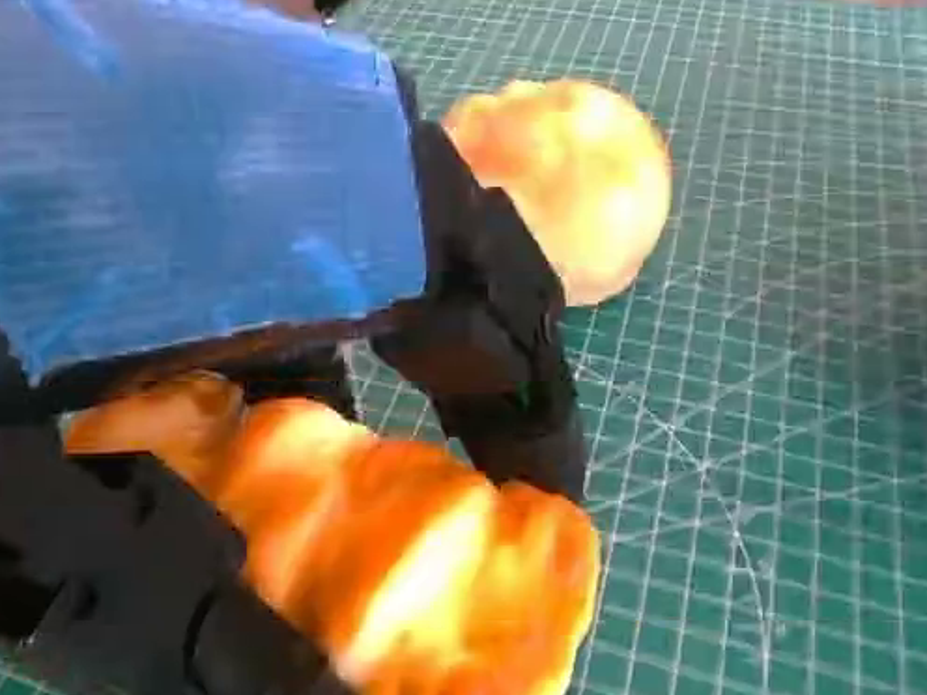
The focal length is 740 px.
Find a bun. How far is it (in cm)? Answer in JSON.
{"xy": [567, 180], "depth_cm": 19.9}
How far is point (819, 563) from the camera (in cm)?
17.8
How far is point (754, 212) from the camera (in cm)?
25.8
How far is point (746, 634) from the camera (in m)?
0.168
